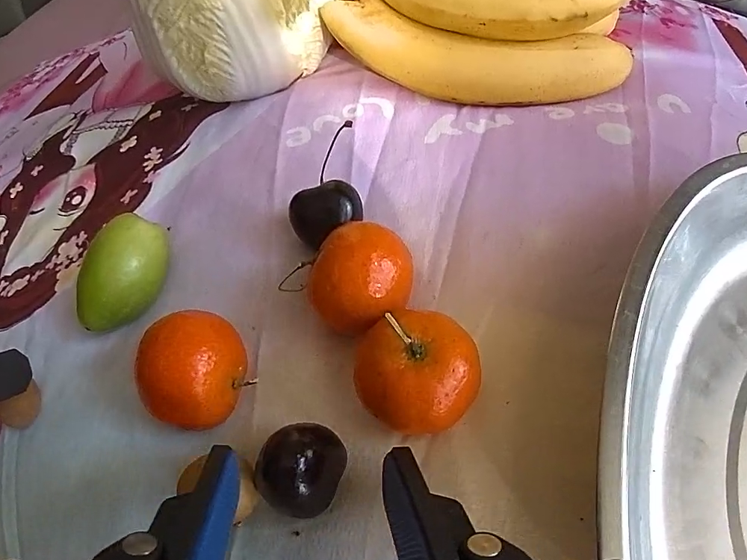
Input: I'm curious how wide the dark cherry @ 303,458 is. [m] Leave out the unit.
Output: 0.024
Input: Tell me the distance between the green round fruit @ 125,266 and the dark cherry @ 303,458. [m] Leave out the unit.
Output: 0.109
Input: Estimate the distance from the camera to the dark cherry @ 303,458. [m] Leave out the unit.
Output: 0.122
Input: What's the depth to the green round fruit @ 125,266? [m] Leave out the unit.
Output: 0.175
